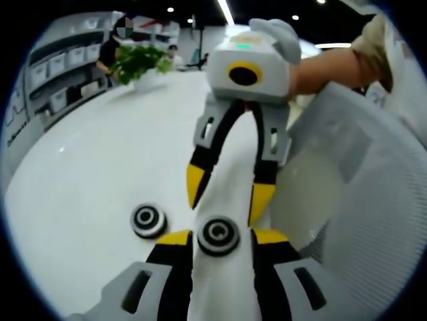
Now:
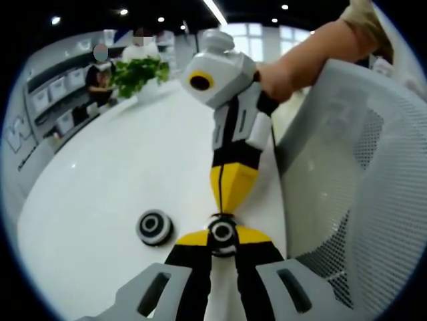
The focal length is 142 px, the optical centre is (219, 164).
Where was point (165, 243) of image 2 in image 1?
[159, 236]
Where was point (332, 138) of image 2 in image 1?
[321, 153]
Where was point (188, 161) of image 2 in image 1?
[183, 158]
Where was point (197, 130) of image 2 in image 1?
[192, 128]
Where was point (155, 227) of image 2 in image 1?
[150, 220]
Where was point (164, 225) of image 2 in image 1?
[159, 219]
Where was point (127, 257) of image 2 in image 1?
[118, 248]
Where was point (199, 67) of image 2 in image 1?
moved
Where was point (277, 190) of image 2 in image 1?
hidden
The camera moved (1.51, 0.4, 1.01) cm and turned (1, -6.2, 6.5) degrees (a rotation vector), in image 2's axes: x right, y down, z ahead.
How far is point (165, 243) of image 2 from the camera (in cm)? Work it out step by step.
Same point in image 1: (159, 236)
Lens distortion: too large to triangulate
Depth ≈ 13.2 cm
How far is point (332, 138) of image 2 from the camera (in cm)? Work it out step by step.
Same point in image 1: (321, 153)
Lens distortion: too large to triangulate
Depth ≈ 14.3 cm
